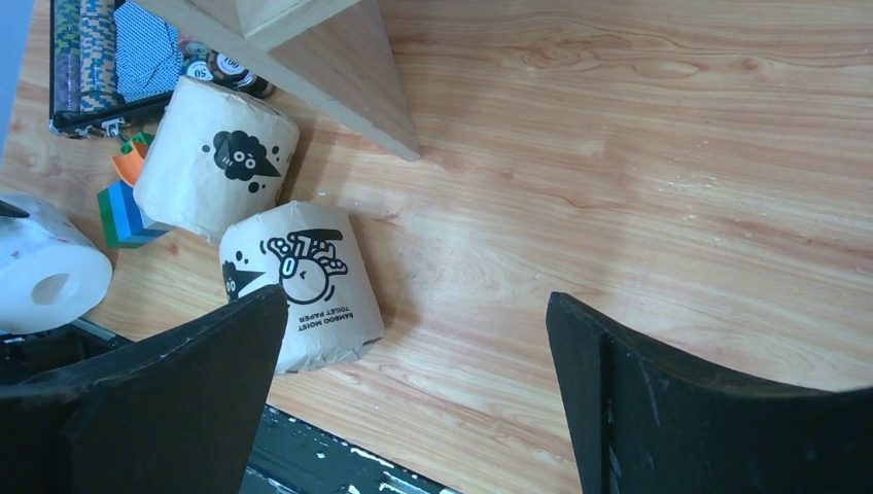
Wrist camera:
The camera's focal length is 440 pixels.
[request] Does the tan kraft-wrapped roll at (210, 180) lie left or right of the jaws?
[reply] Left.
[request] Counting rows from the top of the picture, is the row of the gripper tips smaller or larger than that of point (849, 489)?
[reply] Smaller.
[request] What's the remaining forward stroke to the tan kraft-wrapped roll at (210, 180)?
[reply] 18.2cm.
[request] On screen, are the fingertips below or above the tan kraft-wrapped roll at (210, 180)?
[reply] Below.
